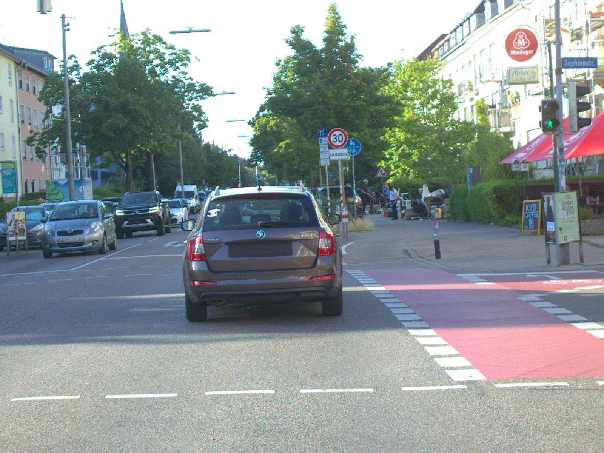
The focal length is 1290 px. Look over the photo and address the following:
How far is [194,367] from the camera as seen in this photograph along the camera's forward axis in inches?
425

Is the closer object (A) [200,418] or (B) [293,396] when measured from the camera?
(A) [200,418]

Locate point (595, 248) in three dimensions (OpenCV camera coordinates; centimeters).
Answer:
(586, 43, 2585)

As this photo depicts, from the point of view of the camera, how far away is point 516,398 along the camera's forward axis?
8.88 metres

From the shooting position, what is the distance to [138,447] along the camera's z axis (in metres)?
7.47

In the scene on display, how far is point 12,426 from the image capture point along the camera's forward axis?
8.23m

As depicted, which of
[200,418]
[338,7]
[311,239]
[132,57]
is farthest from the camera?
[132,57]

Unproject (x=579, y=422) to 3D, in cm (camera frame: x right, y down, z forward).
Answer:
(171, 120, 800)

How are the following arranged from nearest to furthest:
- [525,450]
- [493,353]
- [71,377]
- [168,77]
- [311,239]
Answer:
[525,450] < [71,377] < [493,353] < [311,239] < [168,77]

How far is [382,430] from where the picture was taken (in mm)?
7900

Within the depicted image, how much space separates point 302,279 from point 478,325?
1844mm

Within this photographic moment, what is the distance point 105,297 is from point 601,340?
334 inches

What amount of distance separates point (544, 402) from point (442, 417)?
2.65 ft

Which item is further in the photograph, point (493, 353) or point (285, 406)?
point (493, 353)

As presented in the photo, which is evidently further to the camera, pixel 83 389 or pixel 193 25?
pixel 193 25

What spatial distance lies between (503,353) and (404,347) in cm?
97

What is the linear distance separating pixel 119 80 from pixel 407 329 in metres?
58.6

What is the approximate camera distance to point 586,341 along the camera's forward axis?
11.7 metres

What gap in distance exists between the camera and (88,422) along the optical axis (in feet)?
27.2

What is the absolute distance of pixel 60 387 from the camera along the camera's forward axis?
387 inches

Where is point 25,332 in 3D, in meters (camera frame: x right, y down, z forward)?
(-3.01, 1.14, 14.07)

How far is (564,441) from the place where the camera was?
754 centimetres

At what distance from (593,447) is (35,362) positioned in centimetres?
572
